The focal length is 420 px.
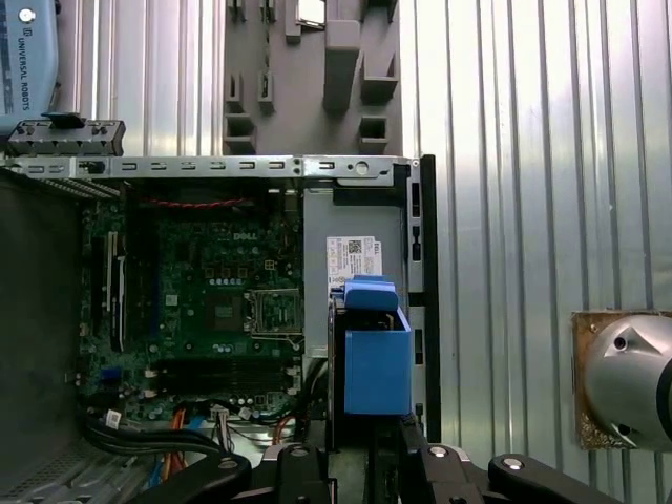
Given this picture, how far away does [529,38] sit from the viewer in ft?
1.664

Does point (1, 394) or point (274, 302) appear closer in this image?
point (1, 394)

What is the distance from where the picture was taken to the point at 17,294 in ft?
1.174

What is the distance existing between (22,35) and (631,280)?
0.748 m

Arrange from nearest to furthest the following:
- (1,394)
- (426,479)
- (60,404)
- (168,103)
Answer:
(426,479), (1,394), (60,404), (168,103)

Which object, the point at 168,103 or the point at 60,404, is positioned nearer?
the point at 60,404

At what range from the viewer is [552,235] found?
492 millimetres

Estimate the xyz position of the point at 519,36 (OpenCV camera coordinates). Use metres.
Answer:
(0.226, -0.272, 0.507)

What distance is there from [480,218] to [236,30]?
36.2 centimetres

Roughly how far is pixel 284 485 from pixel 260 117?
0.447 metres

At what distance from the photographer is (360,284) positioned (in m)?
0.135

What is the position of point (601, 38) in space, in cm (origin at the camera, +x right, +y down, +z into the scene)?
(33.0, -27.2, 51.1)

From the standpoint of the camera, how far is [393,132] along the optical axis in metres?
0.488

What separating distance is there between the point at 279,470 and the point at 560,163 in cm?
51.4

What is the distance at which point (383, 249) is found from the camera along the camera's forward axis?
32.5 centimetres

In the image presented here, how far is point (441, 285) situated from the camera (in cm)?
48.3

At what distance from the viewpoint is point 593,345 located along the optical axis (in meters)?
0.467

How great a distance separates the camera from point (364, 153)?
0.475 meters

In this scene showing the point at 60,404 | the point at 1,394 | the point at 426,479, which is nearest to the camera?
the point at 426,479

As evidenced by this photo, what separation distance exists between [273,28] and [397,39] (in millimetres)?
148

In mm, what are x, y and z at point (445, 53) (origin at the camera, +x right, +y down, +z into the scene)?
(133, -248, 502)

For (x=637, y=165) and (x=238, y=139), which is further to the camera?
(x=637, y=165)

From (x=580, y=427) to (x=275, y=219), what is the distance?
0.421 metres
